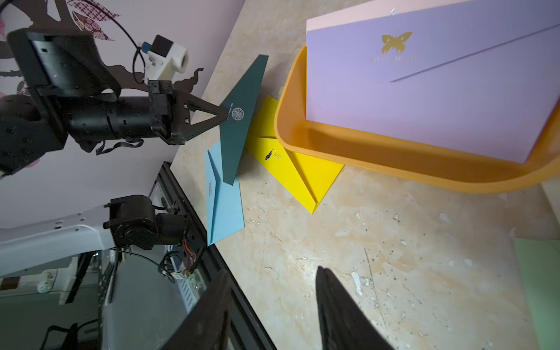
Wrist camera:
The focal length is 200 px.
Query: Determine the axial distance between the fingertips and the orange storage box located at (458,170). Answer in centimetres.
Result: 10.1 cm
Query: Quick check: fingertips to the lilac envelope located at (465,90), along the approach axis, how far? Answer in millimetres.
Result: 119 mm
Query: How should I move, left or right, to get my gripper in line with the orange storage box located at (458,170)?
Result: Right
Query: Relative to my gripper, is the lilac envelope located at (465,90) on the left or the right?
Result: Right
